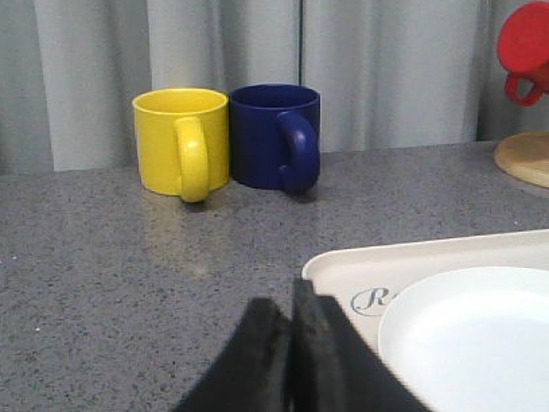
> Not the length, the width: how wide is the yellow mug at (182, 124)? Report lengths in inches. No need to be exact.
That'd be about 3 inches.
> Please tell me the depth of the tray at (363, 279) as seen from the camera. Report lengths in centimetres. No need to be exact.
Roughly 48 centimetres from the viewpoint.
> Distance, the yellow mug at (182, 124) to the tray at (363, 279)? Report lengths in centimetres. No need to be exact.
roughly 22 centimetres
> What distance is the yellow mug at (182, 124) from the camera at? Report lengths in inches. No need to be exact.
Approximately 23 inches.
